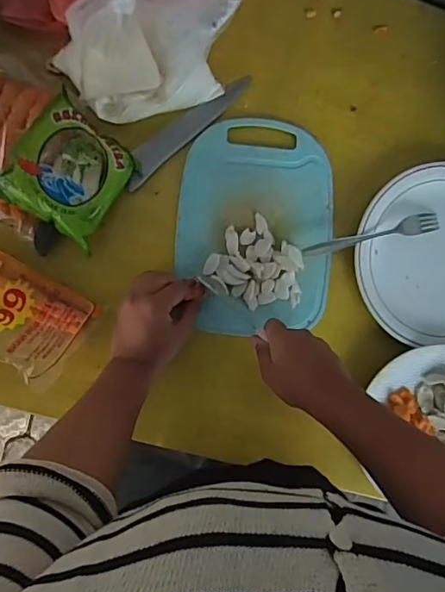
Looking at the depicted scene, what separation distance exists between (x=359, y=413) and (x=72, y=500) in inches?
10.60

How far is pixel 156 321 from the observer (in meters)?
0.542

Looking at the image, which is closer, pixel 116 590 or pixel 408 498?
pixel 116 590

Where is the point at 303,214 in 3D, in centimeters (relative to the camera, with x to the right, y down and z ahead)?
(9.6, -9.2, 62.1)

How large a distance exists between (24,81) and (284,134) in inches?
11.47

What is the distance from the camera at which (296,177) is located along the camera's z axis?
0.625 meters

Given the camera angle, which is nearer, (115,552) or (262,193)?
(115,552)

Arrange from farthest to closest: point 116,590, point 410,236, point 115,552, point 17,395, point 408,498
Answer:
point 410,236, point 17,395, point 408,498, point 115,552, point 116,590

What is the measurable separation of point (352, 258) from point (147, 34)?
1.070 ft

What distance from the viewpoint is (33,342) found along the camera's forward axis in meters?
0.536

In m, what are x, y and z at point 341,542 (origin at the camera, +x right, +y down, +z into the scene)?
(0.062, 0.129, 0.248)

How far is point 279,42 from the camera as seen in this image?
0.641m

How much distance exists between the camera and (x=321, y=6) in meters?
0.656

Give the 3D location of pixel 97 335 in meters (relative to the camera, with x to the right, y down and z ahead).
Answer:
(-0.144, 0.048, 0.585)

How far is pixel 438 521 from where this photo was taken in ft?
1.277

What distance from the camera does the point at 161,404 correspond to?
0.594m

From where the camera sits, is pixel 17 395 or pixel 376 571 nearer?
pixel 376 571

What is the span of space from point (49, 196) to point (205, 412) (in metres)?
0.292

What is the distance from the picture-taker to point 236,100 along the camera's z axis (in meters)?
0.626

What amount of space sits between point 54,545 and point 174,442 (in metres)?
0.296

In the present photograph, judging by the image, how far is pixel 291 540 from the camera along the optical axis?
0.813ft

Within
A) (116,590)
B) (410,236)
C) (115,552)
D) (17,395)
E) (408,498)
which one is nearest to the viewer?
(116,590)

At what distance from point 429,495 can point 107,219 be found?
17.35 inches
